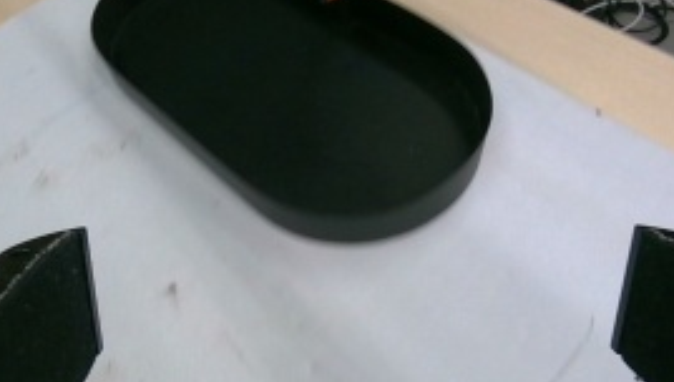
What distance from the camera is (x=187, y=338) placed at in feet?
0.885

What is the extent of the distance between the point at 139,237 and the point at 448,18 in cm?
26.5

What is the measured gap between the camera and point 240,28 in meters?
0.397

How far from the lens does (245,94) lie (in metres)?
0.360

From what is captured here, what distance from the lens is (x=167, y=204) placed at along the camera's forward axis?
31.8 cm

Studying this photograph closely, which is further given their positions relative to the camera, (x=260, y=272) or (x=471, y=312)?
(x=260, y=272)

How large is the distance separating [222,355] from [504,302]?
0.458ft

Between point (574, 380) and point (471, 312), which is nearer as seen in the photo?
point (574, 380)

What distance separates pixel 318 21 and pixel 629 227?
236 millimetres

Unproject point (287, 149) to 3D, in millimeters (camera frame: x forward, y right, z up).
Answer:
(330, -30, 25)

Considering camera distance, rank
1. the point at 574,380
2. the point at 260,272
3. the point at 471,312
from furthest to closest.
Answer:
the point at 260,272 → the point at 471,312 → the point at 574,380

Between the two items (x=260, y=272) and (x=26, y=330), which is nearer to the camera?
(x=26, y=330)

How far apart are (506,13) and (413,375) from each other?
277 mm

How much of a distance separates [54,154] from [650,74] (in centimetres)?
38.7

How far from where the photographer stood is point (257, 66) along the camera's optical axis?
374 millimetres

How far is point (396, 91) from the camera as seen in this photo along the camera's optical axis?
0.346 meters

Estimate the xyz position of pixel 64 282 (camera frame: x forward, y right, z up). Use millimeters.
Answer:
(77, -40, -13)

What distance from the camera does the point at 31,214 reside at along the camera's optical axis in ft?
1.061

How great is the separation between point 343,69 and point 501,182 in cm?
12.7

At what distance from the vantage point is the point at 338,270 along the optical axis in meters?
0.284

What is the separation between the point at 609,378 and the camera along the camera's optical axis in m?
0.243

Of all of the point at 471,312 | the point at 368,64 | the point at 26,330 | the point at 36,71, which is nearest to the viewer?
the point at 26,330

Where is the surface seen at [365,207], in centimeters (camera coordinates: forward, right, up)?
(30.1, 1.5, -0.9)
